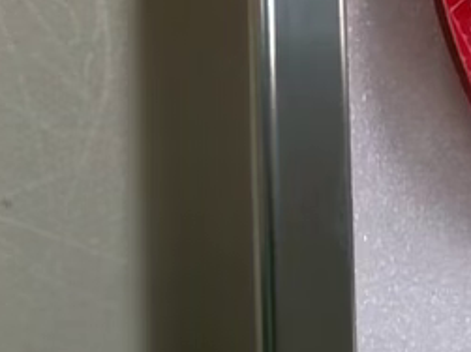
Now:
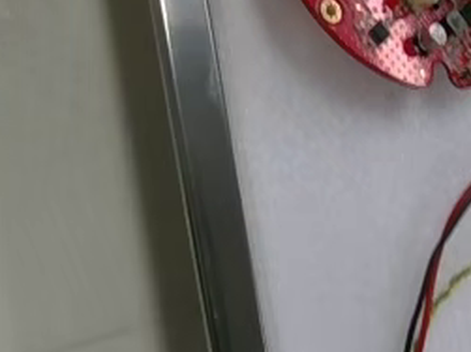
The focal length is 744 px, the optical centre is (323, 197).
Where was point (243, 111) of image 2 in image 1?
hidden
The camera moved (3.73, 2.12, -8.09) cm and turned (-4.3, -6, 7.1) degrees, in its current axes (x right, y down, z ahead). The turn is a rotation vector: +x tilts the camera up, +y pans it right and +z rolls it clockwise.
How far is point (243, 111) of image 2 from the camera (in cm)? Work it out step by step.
Match in image 1: hidden, so can't triangulate
Depth by eye: about 20.3 cm
